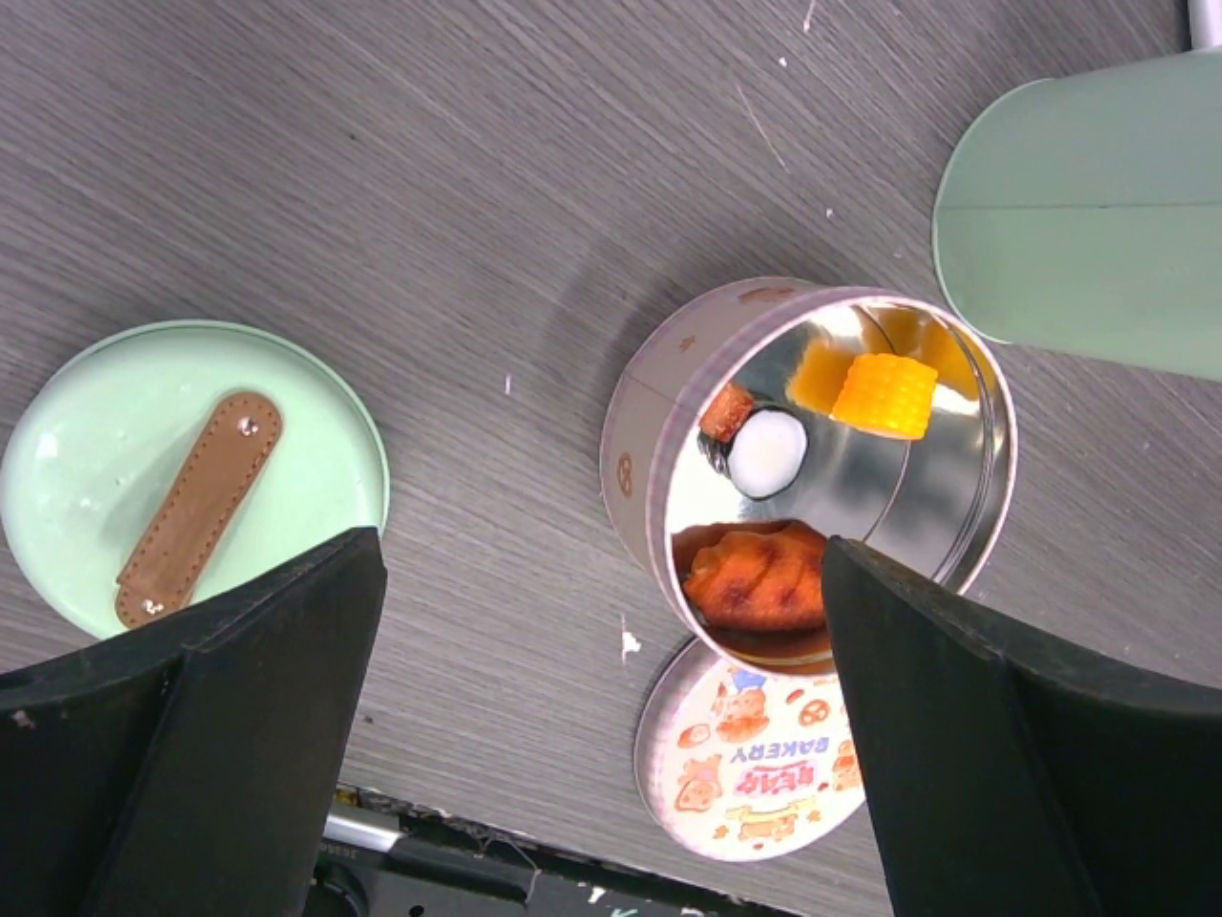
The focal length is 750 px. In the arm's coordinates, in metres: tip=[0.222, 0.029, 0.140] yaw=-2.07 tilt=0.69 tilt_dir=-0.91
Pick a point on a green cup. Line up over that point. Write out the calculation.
Green cup: at (1089, 211)
Spot straight below the gripper: (489, 420)
Offset right in the image ≈ 0.182 m
Offset up in the image ≈ 0.074 m
Image right, in the arm's axes = (cos(yaw), sin(yaw)) = (cos(-2.07), sin(-2.07)) = (-0.479, -0.878)
Image up, in the arm's axes = (-sin(yaw), cos(yaw)) = (0.878, -0.479)
Move = offset right × image right + offset up × image up = 0.182 × (-0.479, -0.878) + 0.074 × (0.878, -0.479) = (-0.022, -0.195) m
Goal = tip + move = (0.222, 0.029) + (-0.022, -0.195) = (0.200, -0.166) m
Length of the move = √((-0.022)² + (-0.195)²) = 0.196 m
Lined up already (within 0.02 m)? 0.196 ≥ 0.02, so no
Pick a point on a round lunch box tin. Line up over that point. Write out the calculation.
Round lunch box tin: at (640, 430)
Spot straight below the gripper: (489, 420)
Offset right in the image ≈ 0.042 m
Offset up in the image ≈ 0.002 m
Image right, in the arm's axes = (cos(yaw), sin(yaw)) = (cos(-2.07), sin(-2.07)) = (-0.479, -0.878)
Image up, in the arm's axes = (-sin(yaw), cos(yaw)) = (0.878, -0.479)
Move = offset right × image right + offset up × image up = 0.042 × (-0.479, -0.878) + 0.002 × (0.878, -0.479) = (-0.018, -0.038) m
Goal = tip + move = (0.222, 0.029) + (-0.018, -0.038) = (0.204, -0.009) m
Length of the move = √((-0.018)² + (-0.038)²) = 0.042 m
Lined up already (within 0.02 m)? 0.042 ≥ 0.02, so no
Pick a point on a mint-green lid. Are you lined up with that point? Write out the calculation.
Mint-green lid: at (94, 421)
Spot straight below the gripper: (489, 420)
Offset right in the image ≈ -0.115 m
Offset up in the image ≈ 0.011 m
Image right, in the arm's axes = (cos(yaw), sin(yaw)) = (cos(-2.07), sin(-2.07)) = (-0.479, -0.878)
Image up, in the arm's axes = (-sin(yaw), cos(yaw)) = (0.878, -0.479)
Move = offset right × image right + offset up × image up = -0.115 × (-0.479, -0.878) + 0.011 × (0.878, -0.479) = (0.065, 0.096) m
Goal = tip + move = (0.222, 0.029) + (0.065, 0.096) = (0.287, 0.125) m
Length of the move = √(0.065² + 0.096²) = 0.116 m
Lined up (within 0.02 m)? 0.116 ≥ 0.02, so no
